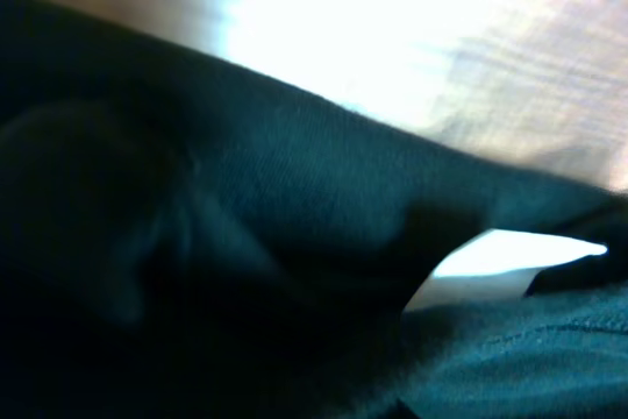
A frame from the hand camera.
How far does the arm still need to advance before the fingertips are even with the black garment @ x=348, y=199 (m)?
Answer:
0.021 m.
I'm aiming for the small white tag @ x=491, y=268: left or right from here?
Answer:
Right.
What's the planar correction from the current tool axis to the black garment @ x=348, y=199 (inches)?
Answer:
Right 0.6 in; up 1.2 in.
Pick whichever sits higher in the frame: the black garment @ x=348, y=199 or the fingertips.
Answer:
The black garment @ x=348, y=199.
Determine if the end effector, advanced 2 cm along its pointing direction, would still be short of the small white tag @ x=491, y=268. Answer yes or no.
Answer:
Yes.
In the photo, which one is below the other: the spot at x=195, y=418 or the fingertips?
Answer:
The spot at x=195, y=418.
